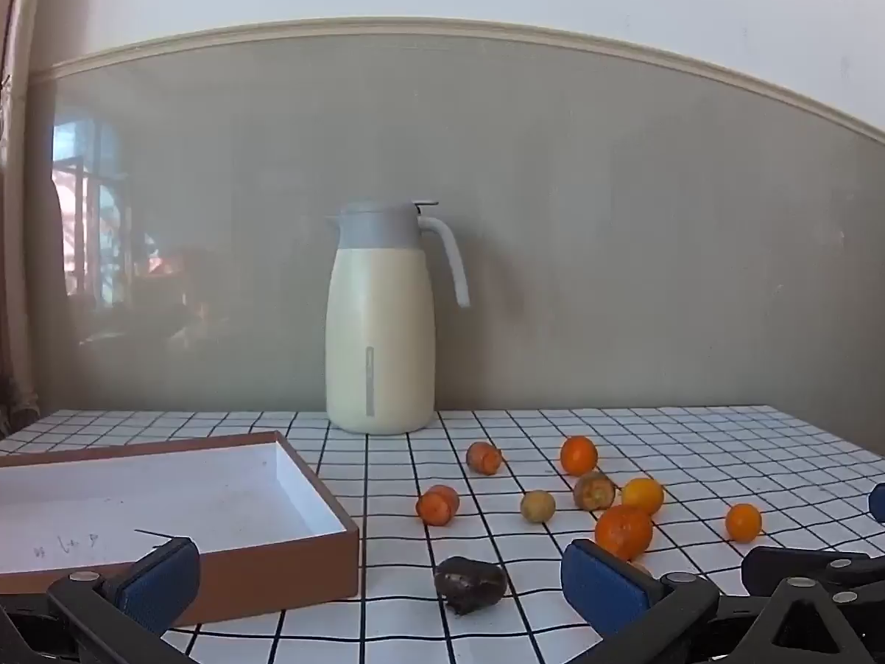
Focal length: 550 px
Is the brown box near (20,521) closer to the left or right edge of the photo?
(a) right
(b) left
(b) left
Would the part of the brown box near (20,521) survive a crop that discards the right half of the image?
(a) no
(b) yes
(b) yes
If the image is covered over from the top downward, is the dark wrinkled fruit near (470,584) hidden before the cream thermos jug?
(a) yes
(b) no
(b) no
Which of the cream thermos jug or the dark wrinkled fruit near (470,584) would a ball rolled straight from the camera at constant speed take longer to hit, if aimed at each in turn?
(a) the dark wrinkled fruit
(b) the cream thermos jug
(b) the cream thermos jug
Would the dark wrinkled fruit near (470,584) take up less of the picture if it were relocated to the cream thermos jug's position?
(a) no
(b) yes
(b) yes
